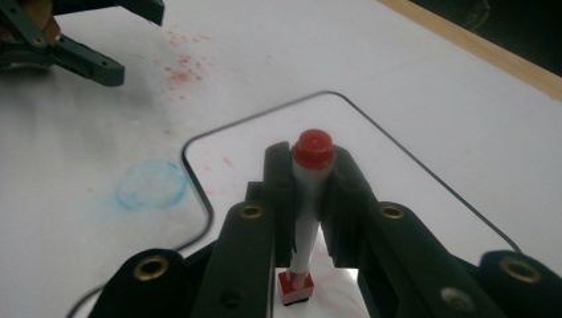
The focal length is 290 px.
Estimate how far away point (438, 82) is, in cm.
30.9
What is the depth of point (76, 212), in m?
0.188
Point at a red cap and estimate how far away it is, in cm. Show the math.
Location: (313, 150)
Endpoints: (293, 149), (333, 149)
Size in the image = 333 - 293 = 40 px
True size ≈ 1.2 cm
Depth = focal length × true size / size in the image = 290 × 1.2 / 40 = 8.7 cm
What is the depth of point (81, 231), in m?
0.180
